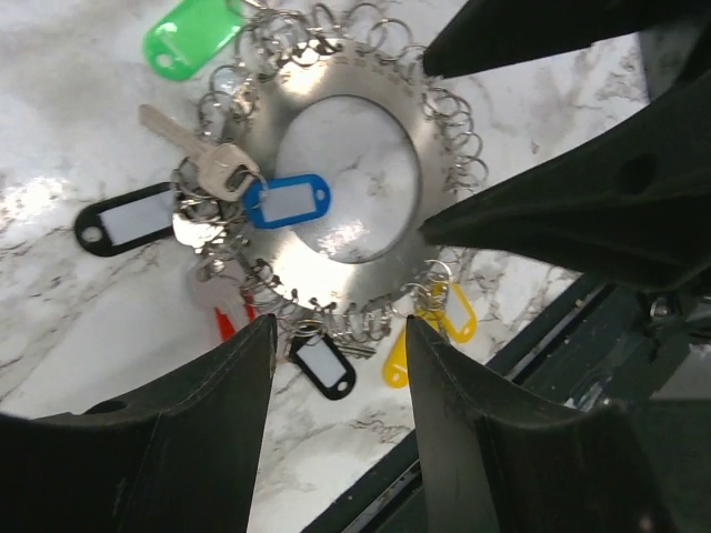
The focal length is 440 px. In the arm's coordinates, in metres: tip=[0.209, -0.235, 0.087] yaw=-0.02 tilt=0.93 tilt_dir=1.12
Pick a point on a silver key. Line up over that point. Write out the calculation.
Silver key: pixel (218, 161)
Where the gripper would land: (271, 302)
Error right in the image ≈ -0.025 m
Error up in the image ≈ 0.065 m
Image right, in the arm's axes = (cos(yaw), sin(yaw)) = (cos(-0.02), sin(-0.02)) = (1.000, -0.020)
Image up, in the arm's axes = (-sin(yaw), cos(yaw)) = (0.020, 1.000)
Move = error right × image right + error up × image up = -0.025 × (1.000, -0.020) + 0.065 × (0.020, 1.000) = (-0.024, 0.066) m
New position = tip + move = (0.209, -0.235) + (-0.024, 0.066) = (0.185, -0.169) m
Length of the move = √((-0.024)² + 0.066²) = 0.070 m
Lined up before the move (within 0.02 m)? 0.070 ≥ 0.02, so no
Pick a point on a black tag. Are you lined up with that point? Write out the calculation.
Black tag: pixel (317, 355)
Where the gripper would land: (271, 302)
Error right in the image ≈ 0.026 m
Error up in the image ≈ -0.030 m
Image right, in the arm's axes = (cos(yaw), sin(yaw)) = (cos(-0.02), sin(-0.02)) = (1.000, -0.020)
Image up, in the arm's axes = (-sin(yaw), cos(yaw)) = (0.020, 1.000)
Move = error right × image right + error up × image up = 0.026 × (1.000, -0.020) + (-0.030) × (0.020, 1.000) = (0.025, -0.031) m
New position = tip + move = (0.209, -0.235) + (0.025, -0.031) = (0.234, -0.266) m
Length of the move = √(0.025² + (-0.031)²) = 0.040 m
Lined up (within 0.02 m)? 0.040 ≥ 0.02, so no
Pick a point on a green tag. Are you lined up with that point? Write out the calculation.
Green tag: pixel (196, 30)
Where the gripper would land: (271, 302)
Error right in the image ≈ -0.033 m
Error up in the image ≈ 0.120 m
Image right, in the arm's axes = (cos(yaw), sin(yaw)) = (cos(-0.02), sin(-0.02)) = (1.000, -0.020)
Image up, in the arm's axes = (-sin(yaw), cos(yaw)) = (0.020, 1.000)
Move = error right × image right + error up × image up = -0.033 × (1.000, -0.020) + 0.120 × (0.020, 1.000) = (-0.031, 0.121) m
New position = tip + move = (0.209, -0.235) + (-0.031, 0.121) = (0.178, -0.114) m
Length of the move = √((-0.031)² + 0.121²) = 0.125 m
Lined up (within 0.02 m)? 0.125 ≥ 0.02, so no
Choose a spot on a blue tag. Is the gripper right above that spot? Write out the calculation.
Blue tag: pixel (292, 200)
Where the gripper would land: (271, 302)
Error right in the image ≈ 0.009 m
Error up in the image ≈ 0.049 m
Image right, in the arm's axes = (cos(yaw), sin(yaw)) = (cos(-0.02), sin(-0.02)) = (1.000, -0.020)
Image up, in the arm's axes = (-sin(yaw), cos(yaw)) = (0.020, 1.000)
Move = error right × image right + error up × image up = 0.009 × (1.000, -0.020) + 0.049 × (0.020, 1.000) = (0.010, 0.049) m
New position = tip + move = (0.209, -0.235) + (0.010, 0.049) = (0.219, -0.186) m
Length of the move = √(0.010² + 0.049²) = 0.050 m
Lined up (within 0.02 m)? 0.050 ≥ 0.02, so no
